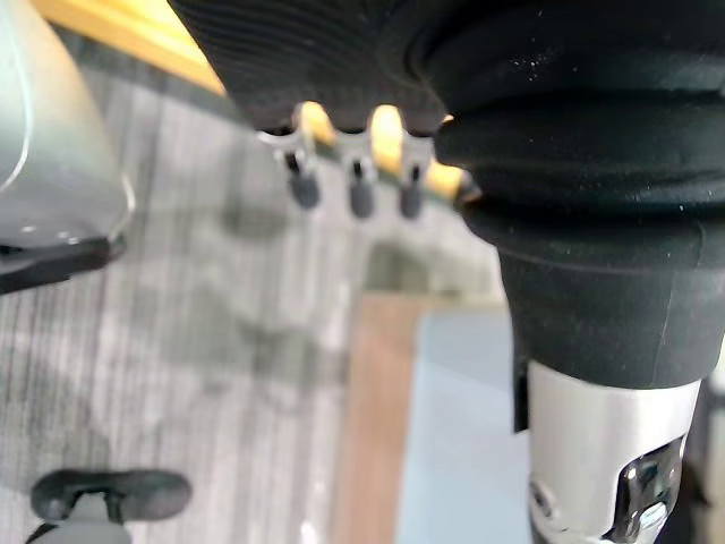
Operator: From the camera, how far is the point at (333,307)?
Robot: Maybe 71.8 cm.
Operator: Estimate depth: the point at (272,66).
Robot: 7.7 cm, roughly.
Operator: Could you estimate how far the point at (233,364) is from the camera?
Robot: 59.5 cm from the camera.
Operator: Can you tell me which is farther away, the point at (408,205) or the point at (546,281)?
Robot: The point at (408,205).
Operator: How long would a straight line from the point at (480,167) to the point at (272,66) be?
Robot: 5.2 cm
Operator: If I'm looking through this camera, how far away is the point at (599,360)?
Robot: Roughly 6.4 cm from the viewpoint.
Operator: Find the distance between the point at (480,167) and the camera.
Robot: 6.3 cm from the camera.
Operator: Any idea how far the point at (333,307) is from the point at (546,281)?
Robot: It's about 66.6 cm.
